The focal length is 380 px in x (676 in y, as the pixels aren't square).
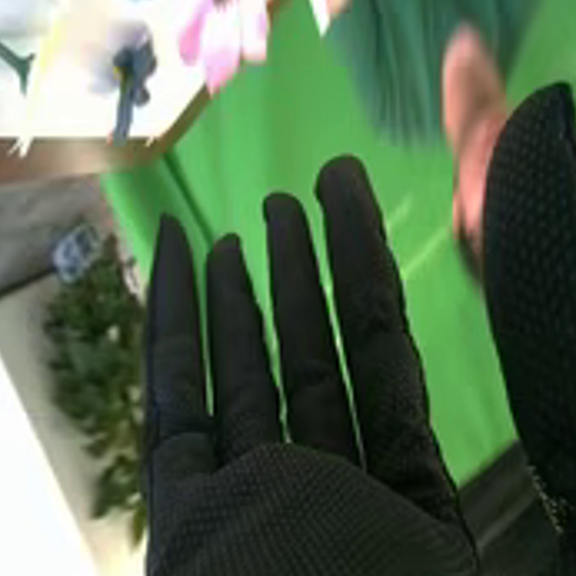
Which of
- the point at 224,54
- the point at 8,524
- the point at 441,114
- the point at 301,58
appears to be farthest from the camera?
the point at 8,524

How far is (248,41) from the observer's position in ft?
0.940

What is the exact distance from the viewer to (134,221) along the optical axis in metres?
1.459

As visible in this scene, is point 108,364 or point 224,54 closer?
point 224,54

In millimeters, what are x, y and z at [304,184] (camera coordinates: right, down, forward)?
(62, -216, 1397)

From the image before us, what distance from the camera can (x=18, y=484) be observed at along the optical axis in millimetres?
2607

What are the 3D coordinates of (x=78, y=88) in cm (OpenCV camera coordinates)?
(-13.1, -7.0, 23.5)

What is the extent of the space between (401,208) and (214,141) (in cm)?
71.4

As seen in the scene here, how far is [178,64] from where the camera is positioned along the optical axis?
31.7cm

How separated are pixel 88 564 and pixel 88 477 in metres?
0.372

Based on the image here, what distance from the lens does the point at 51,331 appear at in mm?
2949

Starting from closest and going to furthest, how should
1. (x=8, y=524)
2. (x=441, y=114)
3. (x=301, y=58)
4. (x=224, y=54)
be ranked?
(x=224, y=54), (x=441, y=114), (x=301, y=58), (x=8, y=524)

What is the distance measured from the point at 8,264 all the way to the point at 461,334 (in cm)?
264.7

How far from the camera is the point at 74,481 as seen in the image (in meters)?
2.856

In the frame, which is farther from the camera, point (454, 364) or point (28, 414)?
point (28, 414)

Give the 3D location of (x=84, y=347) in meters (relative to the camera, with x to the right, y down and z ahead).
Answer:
(-1.622, 0.269, 3.033)

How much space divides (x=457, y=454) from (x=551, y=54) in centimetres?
85.6

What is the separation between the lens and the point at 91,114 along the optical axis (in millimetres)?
266

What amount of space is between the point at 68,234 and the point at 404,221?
2.566m

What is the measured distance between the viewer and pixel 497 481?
282.8cm

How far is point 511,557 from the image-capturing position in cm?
256.3

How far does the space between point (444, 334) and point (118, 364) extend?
2.576 metres

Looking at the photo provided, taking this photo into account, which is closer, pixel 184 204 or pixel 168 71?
pixel 168 71
